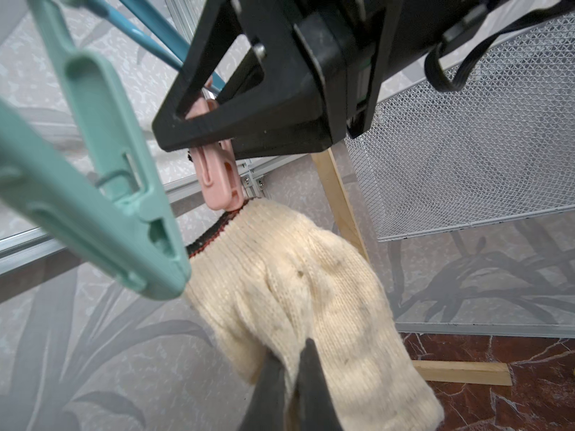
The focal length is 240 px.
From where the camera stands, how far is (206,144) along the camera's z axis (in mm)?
112

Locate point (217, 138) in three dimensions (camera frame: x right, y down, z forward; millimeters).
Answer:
(-31, -32, 108)

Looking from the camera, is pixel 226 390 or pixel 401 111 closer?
pixel 401 111

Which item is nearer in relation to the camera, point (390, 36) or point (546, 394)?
point (390, 36)

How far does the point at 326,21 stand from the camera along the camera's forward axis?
0.257ft

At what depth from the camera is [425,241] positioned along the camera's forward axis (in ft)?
1.472

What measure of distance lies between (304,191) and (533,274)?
16.43 inches

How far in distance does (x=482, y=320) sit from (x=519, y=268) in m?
0.119

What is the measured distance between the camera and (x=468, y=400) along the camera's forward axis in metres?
0.312

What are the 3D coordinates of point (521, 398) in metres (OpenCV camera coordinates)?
(0.288, 0.211, 0.289)

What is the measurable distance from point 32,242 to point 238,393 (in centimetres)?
38.5

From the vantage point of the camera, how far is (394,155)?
0.403 m

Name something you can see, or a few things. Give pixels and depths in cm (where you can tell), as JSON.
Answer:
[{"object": "teal clip", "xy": [99, 187]}, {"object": "pink clip", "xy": [218, 179], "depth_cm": 11.5}, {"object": "off-white knitted glove", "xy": [304, 283]}]

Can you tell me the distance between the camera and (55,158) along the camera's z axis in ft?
0.158

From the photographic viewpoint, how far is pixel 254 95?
0.092 metres

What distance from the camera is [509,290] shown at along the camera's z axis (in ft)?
1.340

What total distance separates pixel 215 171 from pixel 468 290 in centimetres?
51.7

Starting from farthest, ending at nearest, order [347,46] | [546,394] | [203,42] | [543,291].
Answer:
[543,291], [546,394], [203,42], [347,46]
